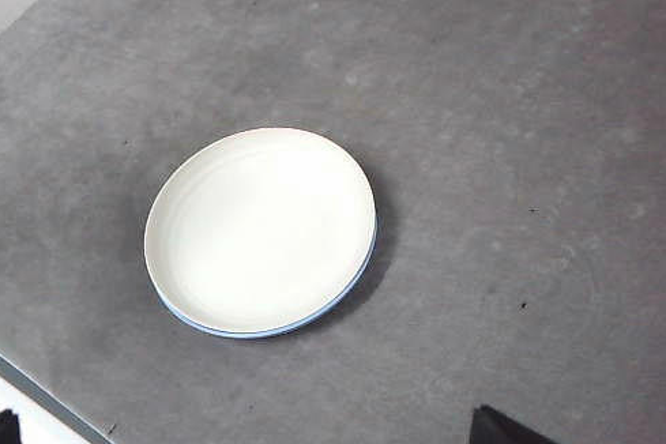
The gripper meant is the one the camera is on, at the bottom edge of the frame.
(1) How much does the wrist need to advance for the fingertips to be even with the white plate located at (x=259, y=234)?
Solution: 41.6 cm.
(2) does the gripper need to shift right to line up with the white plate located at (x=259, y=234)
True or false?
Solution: True.
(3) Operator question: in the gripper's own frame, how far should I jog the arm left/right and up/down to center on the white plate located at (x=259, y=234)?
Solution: Right: 1.2 cm, then down: 8.7 cm.
